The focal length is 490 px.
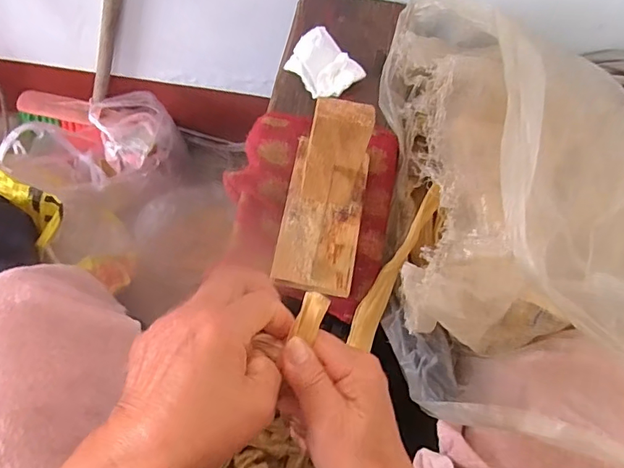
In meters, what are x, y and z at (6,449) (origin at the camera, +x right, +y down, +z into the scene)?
(-0.224, 0.158, 0.358)

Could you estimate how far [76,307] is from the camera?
16.44 inches

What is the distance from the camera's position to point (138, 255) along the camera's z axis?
2.674ft

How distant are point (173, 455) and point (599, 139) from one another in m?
0.429

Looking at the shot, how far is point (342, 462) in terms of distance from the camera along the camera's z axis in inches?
10.20

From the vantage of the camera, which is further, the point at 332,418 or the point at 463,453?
the point at 463,453

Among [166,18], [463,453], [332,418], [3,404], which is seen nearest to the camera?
[332,418]

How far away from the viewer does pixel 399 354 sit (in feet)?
1.627

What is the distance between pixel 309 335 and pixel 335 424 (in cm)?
5.1

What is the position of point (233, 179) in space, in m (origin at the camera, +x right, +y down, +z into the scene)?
(-0.078, -0.054, 0.487)

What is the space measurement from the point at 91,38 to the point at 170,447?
0.684 metres

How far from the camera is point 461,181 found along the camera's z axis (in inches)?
16.16

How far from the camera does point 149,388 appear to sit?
0.818 feet

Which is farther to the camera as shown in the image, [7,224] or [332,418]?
[7,224]

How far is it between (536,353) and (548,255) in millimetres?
107

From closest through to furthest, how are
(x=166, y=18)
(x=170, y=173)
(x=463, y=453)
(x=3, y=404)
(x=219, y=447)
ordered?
(x=219, y=447), (x=3, y=404), (x=463, y=453), (x=166, y=18), (x=170, y=173)

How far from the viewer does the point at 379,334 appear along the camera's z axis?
50.3 cm

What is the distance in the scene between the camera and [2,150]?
2.172 feet

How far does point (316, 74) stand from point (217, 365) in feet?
1.204

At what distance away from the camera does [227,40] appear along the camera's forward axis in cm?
70.5

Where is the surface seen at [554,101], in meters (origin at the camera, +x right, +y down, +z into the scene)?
(0.227, -0.124, 0.457)

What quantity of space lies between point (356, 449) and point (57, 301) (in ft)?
0.935

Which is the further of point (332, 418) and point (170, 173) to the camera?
point (170, 173)
